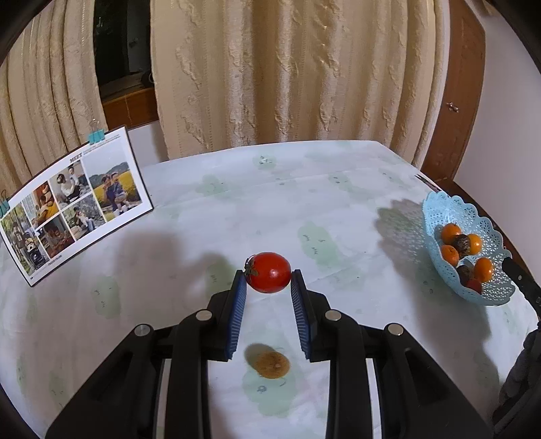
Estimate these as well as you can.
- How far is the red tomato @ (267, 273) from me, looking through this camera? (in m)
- 0.116 m.
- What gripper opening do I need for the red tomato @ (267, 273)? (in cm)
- 2.7 cm.
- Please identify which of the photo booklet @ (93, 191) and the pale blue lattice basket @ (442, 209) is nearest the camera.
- The photo booklet.
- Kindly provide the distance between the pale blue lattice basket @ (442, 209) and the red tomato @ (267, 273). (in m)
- 0.329 m.
